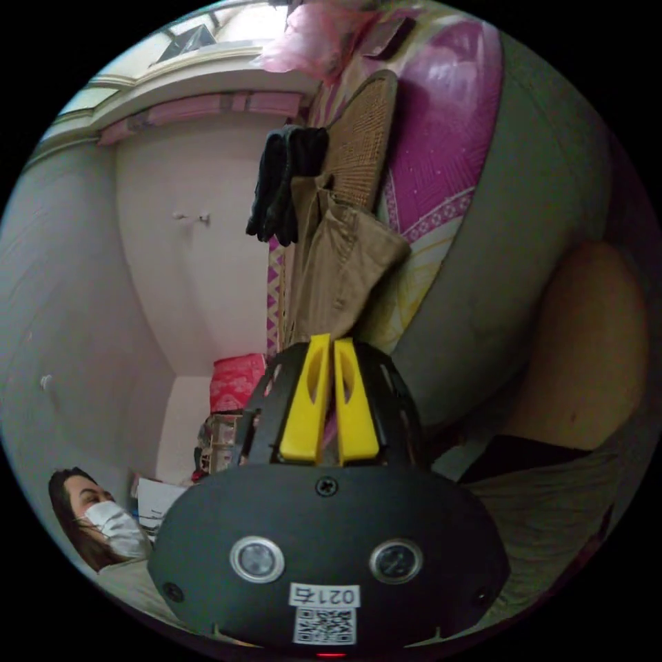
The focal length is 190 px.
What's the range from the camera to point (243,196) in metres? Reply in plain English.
Looking through the camera, point (243,196) is about 1.48 meters away.
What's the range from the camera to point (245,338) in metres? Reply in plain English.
Looking through the camera, point (245,338) is about 2.82 meters away.
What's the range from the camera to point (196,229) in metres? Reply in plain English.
Looking through the camera, point (196,229) is about 1.59 meters away.
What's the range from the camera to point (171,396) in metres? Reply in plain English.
Looking through the camera, point (171,396) is about 2.86 meters away.
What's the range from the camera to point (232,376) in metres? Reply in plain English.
Looking through the camera, point (232,376) is about 2.89 meters away.
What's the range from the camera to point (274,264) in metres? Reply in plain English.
Looking through the camera, point (274,264) is about 2.08 meters away.
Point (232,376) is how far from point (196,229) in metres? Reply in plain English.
As the crow flies, point (196,229) to point (232,376) is 2.21 meters.
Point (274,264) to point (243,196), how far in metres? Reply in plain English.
Point (274,264) and point (243,196) sit about 0.82 meters from each other.
